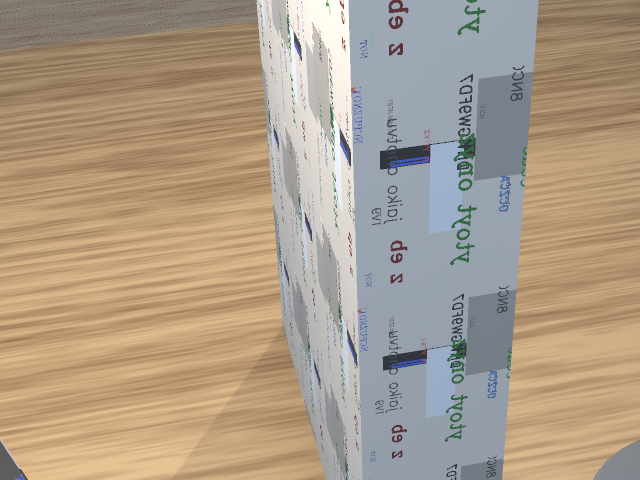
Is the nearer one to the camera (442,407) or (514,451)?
(442,407)

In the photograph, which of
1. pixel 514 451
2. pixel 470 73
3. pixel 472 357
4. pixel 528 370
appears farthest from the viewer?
pixel 528 370

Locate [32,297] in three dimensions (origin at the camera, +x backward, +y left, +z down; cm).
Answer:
(-62.3, 17.1, 3.4)

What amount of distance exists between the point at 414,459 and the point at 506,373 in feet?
0.155

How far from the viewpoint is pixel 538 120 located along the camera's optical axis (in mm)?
779

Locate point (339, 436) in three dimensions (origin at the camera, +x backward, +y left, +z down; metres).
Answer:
(-0.424, -0.008, 0.079)

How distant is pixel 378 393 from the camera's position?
1.175 ft

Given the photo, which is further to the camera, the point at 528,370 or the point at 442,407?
the point at 528,370

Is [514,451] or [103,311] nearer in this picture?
[514,451]

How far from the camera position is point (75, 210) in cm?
70.3

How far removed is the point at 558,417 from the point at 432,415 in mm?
173

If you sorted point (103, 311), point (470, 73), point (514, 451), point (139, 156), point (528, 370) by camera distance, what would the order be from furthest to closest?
point (139, 156), point (103, 311), point (528, 370), point (514, 451), point (470, 73)

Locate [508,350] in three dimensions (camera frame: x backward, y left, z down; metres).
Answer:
(-0.360, -0.064, 0.038)

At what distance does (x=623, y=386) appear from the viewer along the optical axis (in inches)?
21.17

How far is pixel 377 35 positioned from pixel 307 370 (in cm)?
24.7

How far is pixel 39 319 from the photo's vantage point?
1.986ft

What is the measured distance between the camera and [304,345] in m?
0.499

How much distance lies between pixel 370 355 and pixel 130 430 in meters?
0.218

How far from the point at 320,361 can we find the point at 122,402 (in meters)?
0.144

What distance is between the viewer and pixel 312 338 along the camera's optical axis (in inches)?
18.26

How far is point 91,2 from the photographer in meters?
3.050

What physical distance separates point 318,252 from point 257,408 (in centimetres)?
15.7

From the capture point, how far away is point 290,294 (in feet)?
1.726
